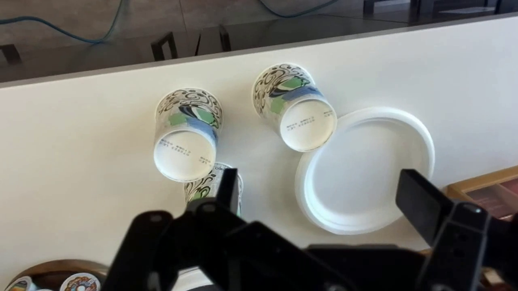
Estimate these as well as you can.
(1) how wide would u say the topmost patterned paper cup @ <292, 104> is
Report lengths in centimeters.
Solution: About 6.2 centimeters across.
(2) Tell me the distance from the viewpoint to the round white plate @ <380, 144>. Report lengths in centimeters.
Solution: Maybe 45.6 centimeters.
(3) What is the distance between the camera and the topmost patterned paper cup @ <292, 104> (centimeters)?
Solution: 28.9 centimeters, roughly.
